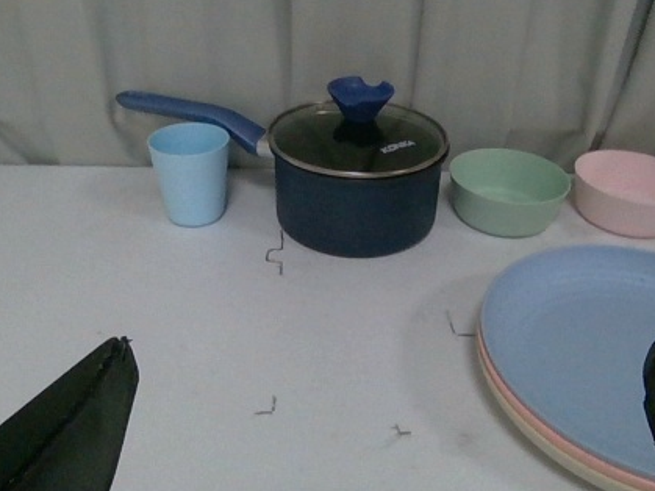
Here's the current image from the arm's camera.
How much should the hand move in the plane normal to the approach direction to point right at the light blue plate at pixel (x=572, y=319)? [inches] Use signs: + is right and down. +7.4, +9.6
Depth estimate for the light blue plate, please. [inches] 19.0
